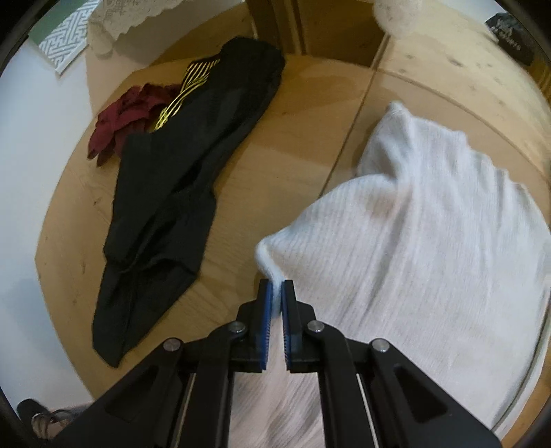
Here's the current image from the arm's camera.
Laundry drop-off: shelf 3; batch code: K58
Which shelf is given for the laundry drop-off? Shelf 3
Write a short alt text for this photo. Gripper above clothes on a wooden table
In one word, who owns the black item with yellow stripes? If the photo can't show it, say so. Unknown
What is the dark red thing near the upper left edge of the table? It is a small, crumpled piece of dark red fabric.
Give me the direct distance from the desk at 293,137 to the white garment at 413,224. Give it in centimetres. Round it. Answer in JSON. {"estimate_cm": 14}
